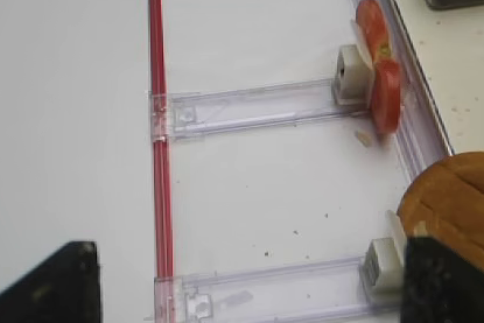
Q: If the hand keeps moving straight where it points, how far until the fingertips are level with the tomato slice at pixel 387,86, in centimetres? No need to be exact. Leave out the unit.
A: 23
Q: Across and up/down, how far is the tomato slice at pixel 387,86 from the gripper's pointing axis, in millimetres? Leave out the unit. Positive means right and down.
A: [86, 22]
